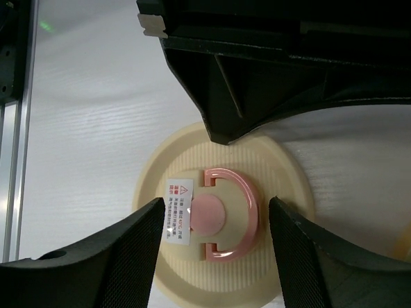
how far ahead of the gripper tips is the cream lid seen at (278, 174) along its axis Roughly 1.1 centimetres
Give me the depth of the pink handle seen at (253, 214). Roughly 14.3 centimetres
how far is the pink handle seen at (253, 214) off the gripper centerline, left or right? Right by 2.0 centimetres
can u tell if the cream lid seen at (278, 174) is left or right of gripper Right
